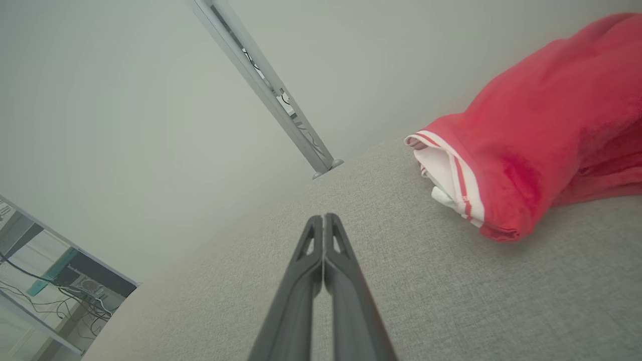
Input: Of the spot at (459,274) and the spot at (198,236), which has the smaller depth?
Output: spot at (459,274)
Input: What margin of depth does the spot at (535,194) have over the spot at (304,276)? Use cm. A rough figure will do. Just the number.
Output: 7
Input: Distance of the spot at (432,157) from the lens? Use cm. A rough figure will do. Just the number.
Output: 23
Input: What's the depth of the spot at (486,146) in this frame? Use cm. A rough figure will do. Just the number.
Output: 18
